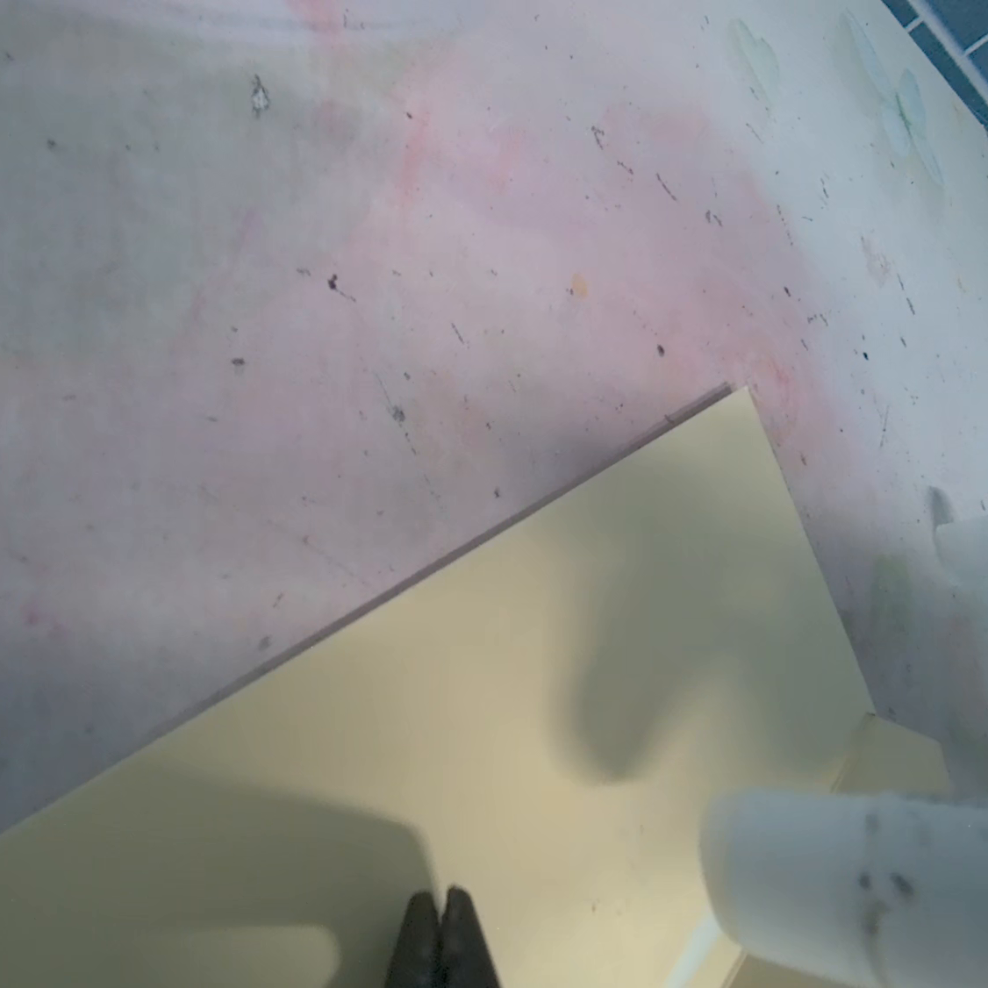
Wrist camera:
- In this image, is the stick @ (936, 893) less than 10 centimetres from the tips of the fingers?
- yes
